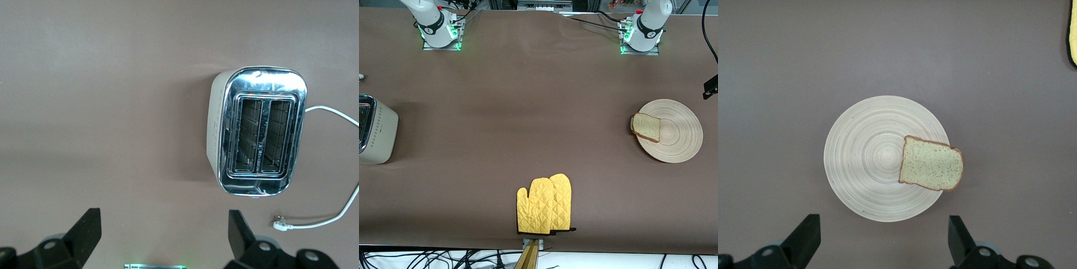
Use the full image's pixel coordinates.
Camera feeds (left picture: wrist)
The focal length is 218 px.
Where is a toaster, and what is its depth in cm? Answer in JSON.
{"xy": [259, 137], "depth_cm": 39.9}
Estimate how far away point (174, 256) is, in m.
0.676
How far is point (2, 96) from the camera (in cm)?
54.2
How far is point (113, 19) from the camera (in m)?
0.508
